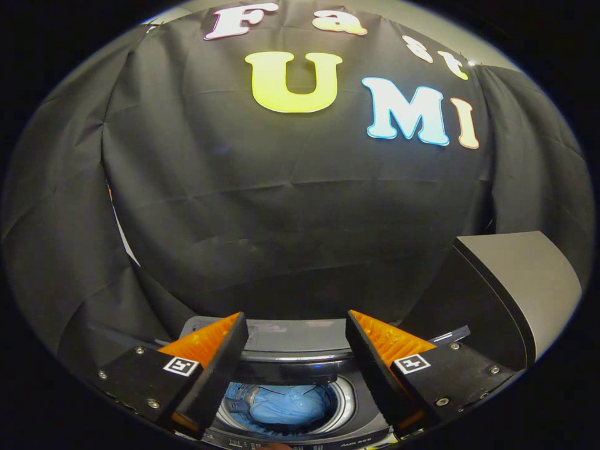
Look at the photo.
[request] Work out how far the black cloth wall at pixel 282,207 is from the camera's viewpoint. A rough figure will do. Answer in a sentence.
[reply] The black cloth wall at pixel 282,207 lies at roughly 65cm from the camera.
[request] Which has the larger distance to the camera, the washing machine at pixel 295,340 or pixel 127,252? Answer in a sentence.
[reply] In this photo, of the washing machine at pixel 295,340 and pixel 127,252, the more distant one is pixel 127,252.
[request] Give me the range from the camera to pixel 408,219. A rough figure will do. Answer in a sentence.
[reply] Measured from the camera, pixel 408,219 is 73cm away.
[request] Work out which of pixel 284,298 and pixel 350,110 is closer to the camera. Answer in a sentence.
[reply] Out of pixel 284,298 and pixel 350,110, closest to the camera is pixel 350,110.
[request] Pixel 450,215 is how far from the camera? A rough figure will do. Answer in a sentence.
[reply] Pixel 450,215 sits 76cm from the camera.
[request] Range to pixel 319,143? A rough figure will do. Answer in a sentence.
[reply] In this image, the depth of pixel 319,143 is roughly 60cm.
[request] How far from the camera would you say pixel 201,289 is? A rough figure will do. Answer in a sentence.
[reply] Relative to the camera, pixel 201,289 sits at a depth of 66cm.
